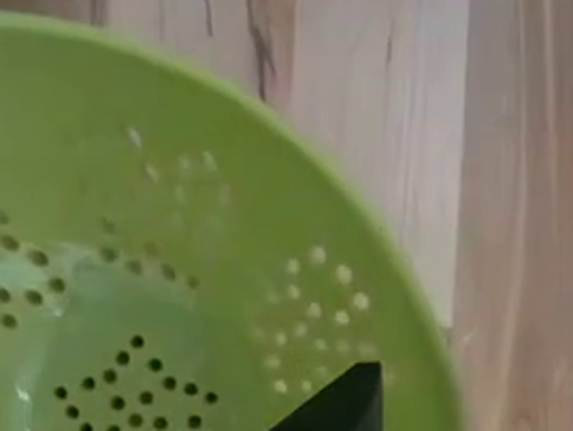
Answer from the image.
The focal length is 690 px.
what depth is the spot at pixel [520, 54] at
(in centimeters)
17.0 cm

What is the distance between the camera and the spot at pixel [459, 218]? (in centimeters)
17.0 cm

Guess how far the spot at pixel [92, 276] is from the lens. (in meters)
0.171 m

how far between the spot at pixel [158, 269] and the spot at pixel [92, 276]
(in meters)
0.016 m

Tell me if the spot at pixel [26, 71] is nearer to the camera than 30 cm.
Yes

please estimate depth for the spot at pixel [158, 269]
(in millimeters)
168 mm

